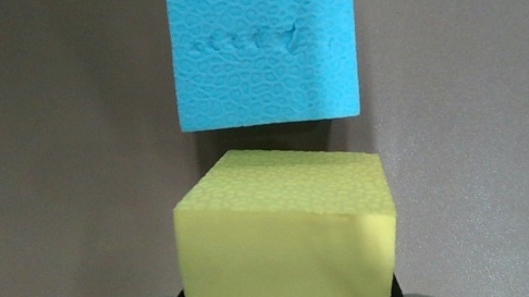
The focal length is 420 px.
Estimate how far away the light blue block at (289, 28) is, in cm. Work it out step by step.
Actual size ~ 5.9 cm
Edges: (172, 39), (354, 22)
Size in pixels = sqrt((354 - 172)**2 + (39 - 22)**2) = 183 px
Depth = focal length * actual size / size in pixels = 420 * 5.9 / 183 = 13.5 cm
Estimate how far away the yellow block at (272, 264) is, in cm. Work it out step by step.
Actual size ~ 5.4 cm
Edges: (180, 264), (393, 264)
Size in pixels = 393 - 180 = 213 px
Depth = focal length * actual size / size in pixels = 420 * 5.4 / 213 = 10.6 cm
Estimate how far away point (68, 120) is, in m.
0.203
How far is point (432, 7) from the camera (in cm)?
19.3
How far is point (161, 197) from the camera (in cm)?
20.3
